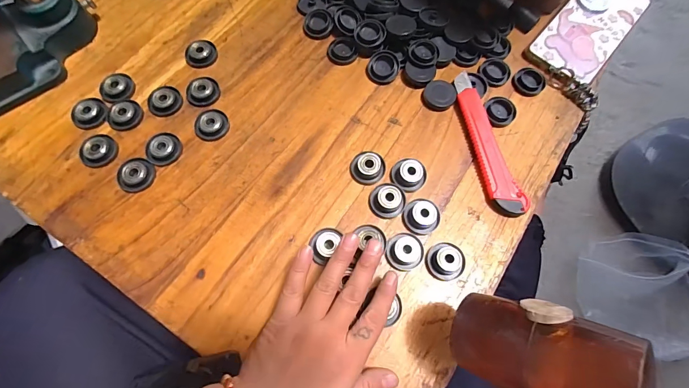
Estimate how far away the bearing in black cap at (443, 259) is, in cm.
30.5
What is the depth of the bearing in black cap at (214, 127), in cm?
34.1
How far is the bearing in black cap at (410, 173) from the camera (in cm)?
33.1
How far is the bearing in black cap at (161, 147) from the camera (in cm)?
32.9
